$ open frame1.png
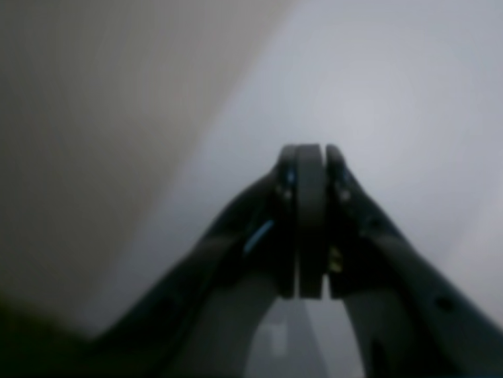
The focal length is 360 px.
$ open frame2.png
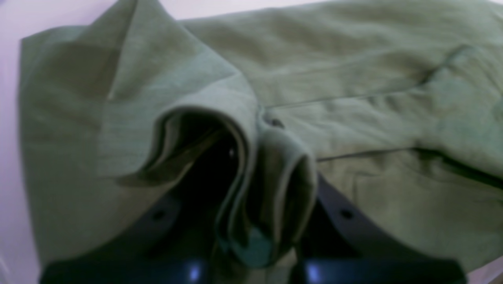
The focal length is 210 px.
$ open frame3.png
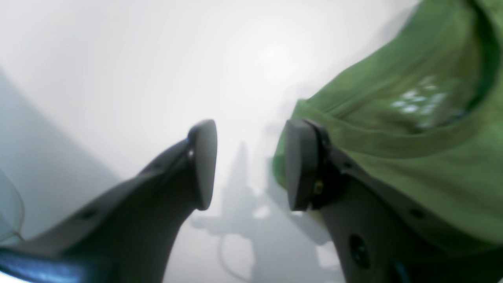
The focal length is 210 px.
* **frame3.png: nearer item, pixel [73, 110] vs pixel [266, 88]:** pixel [266, 88]
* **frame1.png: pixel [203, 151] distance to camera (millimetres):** 245
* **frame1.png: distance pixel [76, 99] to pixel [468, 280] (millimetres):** 310
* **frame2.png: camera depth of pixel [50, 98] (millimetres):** 125
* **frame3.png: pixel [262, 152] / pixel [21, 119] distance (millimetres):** 274
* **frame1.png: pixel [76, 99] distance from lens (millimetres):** 314
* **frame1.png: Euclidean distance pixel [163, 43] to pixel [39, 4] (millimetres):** 173
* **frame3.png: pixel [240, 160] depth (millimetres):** 200
